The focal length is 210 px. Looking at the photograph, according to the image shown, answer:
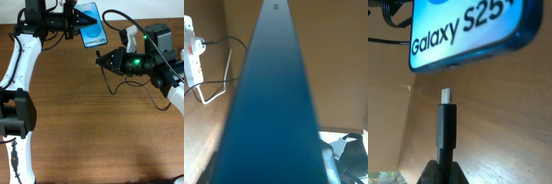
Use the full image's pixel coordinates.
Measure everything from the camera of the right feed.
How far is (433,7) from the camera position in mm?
95

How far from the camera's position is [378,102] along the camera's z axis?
2.806 feet

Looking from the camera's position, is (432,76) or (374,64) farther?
(374,64)

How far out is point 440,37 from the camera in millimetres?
87

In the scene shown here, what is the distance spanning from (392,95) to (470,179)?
1.762 ft

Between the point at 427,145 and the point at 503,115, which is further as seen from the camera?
the point at 427,145

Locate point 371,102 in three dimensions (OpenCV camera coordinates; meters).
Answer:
(-0.374, 0.044, 0.839)

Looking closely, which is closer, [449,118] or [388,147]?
[449,118]

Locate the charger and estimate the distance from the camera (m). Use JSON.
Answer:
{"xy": [447, 125], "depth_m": 0.091}

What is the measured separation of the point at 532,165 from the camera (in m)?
0.380

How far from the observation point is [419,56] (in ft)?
0.331

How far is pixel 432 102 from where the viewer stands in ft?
2.425

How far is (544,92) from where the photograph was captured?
0.383m

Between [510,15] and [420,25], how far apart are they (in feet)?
0.191

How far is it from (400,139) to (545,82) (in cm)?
73.7

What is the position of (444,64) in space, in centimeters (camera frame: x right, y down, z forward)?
(-0.7, -1.2, 8.5)

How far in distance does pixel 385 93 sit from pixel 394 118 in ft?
0.406

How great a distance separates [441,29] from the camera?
0.287 ft
